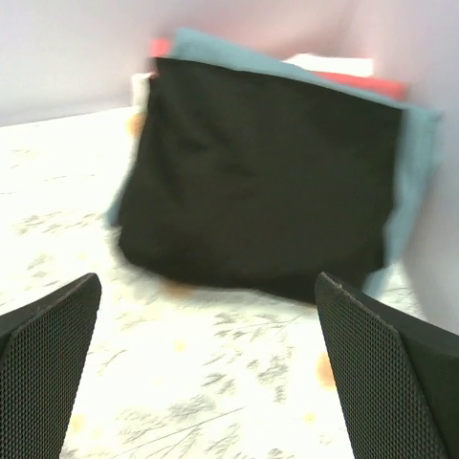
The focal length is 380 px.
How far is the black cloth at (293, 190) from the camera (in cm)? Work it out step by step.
Physical size ≈ 24.0 cm
Opposite edges: (135, 162), (391, 208)
Size in the image = √((391 - 135)² + (208 - 162)²) = 260 px
Distance from the camera = focal length × physical size / size in the image = 380 × 24.0 / 260 = 35.1 cm
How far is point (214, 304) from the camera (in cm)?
39.0
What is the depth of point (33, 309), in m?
0.105
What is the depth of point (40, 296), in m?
0.383
